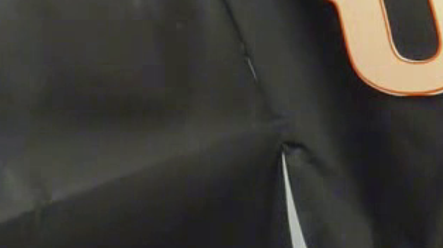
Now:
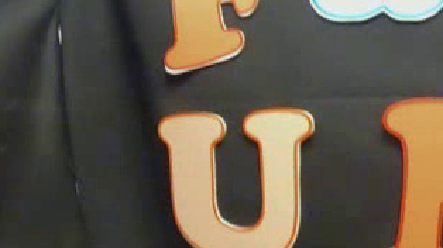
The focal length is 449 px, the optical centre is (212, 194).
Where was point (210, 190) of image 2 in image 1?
[385, 34]
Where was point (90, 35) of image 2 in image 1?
out of view
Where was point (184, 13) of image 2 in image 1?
out of view
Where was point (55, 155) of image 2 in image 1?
[225, 35]
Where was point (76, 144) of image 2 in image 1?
[240, 24]
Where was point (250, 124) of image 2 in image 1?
out of view
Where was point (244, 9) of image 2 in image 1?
out of view
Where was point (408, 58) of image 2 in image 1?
out of view
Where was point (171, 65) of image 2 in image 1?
out of view
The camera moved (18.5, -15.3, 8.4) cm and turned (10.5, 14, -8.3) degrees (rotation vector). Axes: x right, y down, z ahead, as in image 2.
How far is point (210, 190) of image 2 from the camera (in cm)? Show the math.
In image 1: (385, 34)
Lens distortion: too large to triangulate
Depth: about 85.7 cm
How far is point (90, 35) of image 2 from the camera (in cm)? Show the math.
In image 1: out of view, so can't triangulate
Depth: about 102.0 cm
